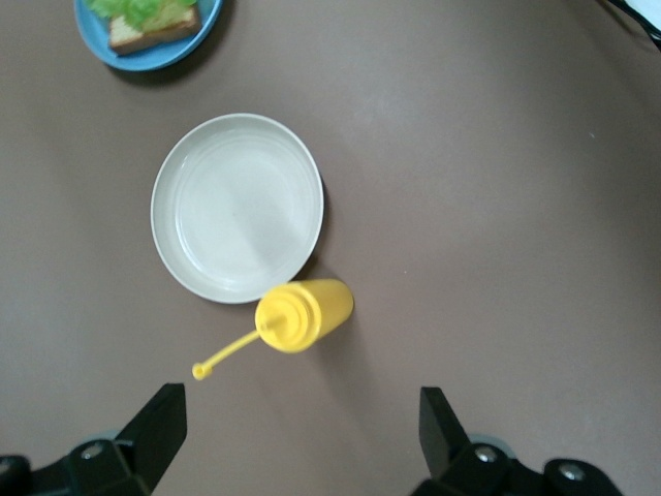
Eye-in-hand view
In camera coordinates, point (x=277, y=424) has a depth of 432 millimetres.
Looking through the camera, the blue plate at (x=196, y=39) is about 443 millimetres away.
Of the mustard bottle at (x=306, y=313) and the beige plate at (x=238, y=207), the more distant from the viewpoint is the beige plate.
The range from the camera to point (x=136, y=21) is 452 millimetres.
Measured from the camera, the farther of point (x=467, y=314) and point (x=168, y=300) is point (x=168, y=300).
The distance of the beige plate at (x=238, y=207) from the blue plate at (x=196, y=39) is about 194 millimetres.
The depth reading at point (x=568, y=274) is 371 millimetres.
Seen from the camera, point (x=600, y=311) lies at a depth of 365 millimetres.
